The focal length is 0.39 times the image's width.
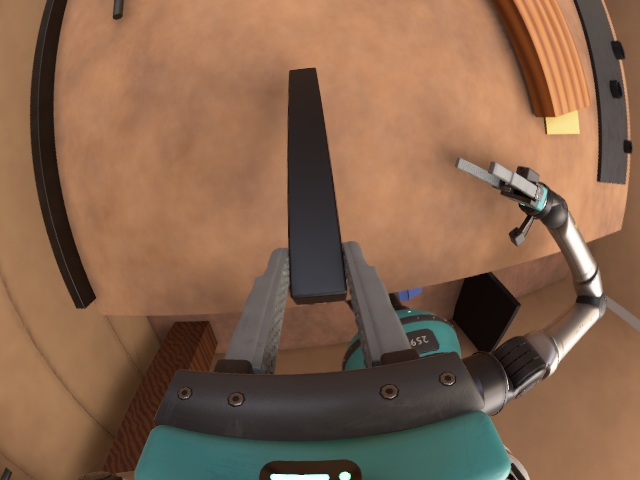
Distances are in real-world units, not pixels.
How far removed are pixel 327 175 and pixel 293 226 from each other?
0.049 m

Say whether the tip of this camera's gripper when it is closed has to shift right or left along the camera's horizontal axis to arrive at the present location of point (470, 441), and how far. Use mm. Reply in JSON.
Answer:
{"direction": "right", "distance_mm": 33}

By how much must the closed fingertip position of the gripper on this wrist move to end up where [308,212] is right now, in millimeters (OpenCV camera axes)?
(-5, -30, 2)

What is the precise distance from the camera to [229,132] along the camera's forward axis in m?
0.344

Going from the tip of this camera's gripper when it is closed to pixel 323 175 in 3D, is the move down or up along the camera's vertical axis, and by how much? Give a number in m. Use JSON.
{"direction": "up", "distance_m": 0.059}

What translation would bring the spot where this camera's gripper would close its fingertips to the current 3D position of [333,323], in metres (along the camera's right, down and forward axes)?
(0.089, 0.522, 1.364)

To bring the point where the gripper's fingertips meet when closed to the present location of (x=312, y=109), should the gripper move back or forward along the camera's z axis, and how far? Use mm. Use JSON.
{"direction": "forward", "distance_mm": 54}

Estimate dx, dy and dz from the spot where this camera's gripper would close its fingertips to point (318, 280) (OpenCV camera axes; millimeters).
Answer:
(1, 14, -19)

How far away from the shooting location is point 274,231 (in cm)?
40.6

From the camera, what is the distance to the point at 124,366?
40.65 inches

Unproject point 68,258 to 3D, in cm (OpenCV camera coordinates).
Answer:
(-54.0, 4.0, 34.0)

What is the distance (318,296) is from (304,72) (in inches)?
10.47

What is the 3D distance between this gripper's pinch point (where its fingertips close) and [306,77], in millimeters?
221

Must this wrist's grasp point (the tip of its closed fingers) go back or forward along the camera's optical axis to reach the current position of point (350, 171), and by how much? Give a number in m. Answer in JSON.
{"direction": "forward", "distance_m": 0.216}

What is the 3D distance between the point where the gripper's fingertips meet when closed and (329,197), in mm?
42

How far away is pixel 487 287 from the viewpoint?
4.031 feet

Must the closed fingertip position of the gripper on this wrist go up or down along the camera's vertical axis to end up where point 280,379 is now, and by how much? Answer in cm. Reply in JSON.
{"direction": "down", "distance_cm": 2.5}

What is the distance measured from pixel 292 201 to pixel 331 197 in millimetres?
28

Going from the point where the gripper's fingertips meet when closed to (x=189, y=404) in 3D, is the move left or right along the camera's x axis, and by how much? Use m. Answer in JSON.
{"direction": "left", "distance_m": 0.030}

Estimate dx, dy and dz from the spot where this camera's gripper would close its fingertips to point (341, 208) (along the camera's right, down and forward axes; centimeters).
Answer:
(3.7, -6.2, 23.6)
